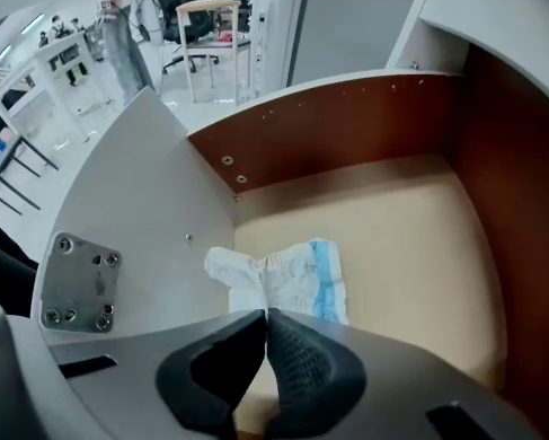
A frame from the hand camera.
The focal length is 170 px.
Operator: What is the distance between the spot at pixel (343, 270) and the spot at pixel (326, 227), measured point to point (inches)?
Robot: 1.9 inches.
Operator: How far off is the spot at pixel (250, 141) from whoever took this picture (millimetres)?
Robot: 161 millimetres.
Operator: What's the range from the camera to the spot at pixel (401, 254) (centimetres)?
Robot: 14.8 centimetres.
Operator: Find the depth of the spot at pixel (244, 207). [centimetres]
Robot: 22.1 centimetres.
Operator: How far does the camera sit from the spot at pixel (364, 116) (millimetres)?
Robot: 137 millimetres.
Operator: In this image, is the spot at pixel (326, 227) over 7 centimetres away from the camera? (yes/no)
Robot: Yes.
